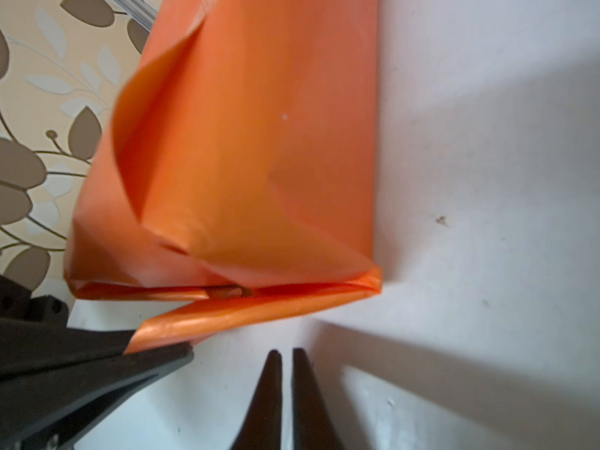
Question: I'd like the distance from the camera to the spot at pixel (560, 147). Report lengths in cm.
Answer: ~7.2cm

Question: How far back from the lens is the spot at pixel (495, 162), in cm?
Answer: ~8.1cm

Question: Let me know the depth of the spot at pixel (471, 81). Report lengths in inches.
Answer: ~3.6in

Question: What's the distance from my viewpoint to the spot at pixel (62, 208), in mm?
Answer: ~503mm

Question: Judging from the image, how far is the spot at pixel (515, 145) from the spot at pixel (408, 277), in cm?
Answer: ~4.9cm

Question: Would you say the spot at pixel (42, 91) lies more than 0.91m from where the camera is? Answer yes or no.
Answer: no

